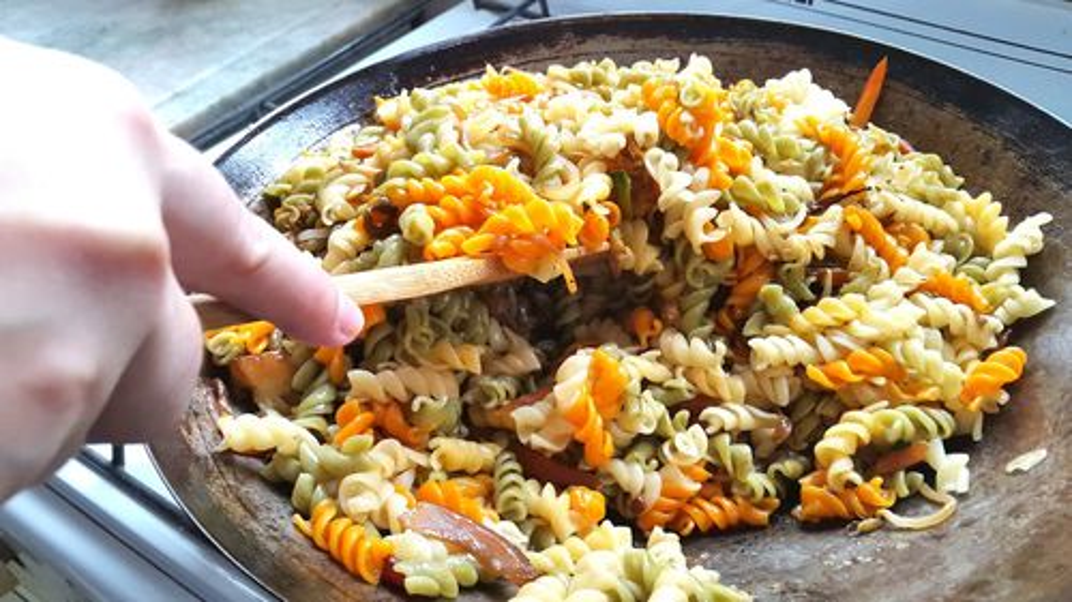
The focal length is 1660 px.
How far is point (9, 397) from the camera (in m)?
0.34
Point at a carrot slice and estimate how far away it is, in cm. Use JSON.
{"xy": [869, 95], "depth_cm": 69.7}
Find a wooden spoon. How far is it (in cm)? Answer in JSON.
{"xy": [395, 283], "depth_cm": 58.0}
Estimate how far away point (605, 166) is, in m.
0.62
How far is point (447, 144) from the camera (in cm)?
62.3
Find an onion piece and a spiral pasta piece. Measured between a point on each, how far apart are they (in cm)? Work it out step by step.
Onion piece: at (472, 540), depth: about 54.6 cm
Spiral pasta piece: at (721, 513), depth: about 58.6 cm
Offset across the image: about 8.6 cm
Depth offset = 58.6 - 54.6 = 4.0 cm
Straight-line distance = sqrt(offset across the image^2 + depth offset^2) = sqrt(8.6^2 + 4.0^2) = 9.5 cm
